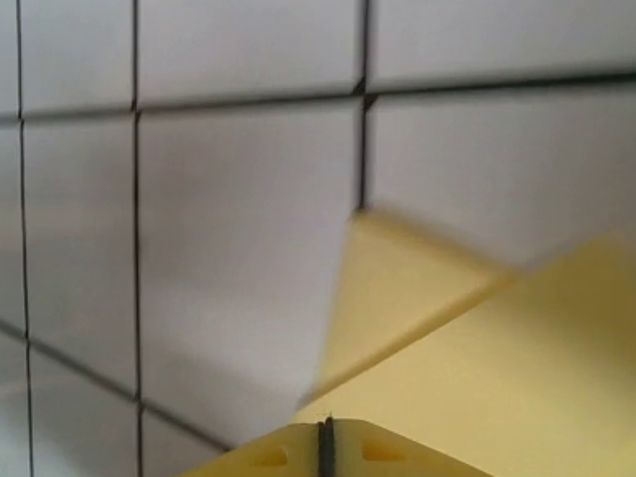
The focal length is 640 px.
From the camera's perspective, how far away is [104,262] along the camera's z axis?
23.5 centimetres

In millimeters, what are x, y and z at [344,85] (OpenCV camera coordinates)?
(6, -35, 146)

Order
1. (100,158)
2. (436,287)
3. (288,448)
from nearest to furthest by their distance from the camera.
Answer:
1. (288,448)
2. (436,287)
3. (100,158)

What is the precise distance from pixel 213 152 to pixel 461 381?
0.095 m

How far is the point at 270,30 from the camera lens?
0.162m

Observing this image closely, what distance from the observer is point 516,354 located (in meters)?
0.122

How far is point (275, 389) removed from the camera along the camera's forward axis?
17.2cm

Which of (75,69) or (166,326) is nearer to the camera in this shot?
(166,326)

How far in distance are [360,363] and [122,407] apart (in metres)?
0.120

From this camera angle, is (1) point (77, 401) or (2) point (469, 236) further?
(1) point (77, 401)

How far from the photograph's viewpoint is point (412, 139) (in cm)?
13.4

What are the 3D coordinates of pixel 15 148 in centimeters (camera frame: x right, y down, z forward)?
(-13.7, -4.1, 28.8)

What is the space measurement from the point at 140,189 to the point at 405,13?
0.115m

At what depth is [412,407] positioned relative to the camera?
140 mm

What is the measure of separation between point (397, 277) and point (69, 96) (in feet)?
0.549

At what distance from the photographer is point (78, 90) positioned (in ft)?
0.785

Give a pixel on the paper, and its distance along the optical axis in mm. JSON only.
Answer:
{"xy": [575, 362], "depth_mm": 114}

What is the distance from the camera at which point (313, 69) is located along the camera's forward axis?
0.153m
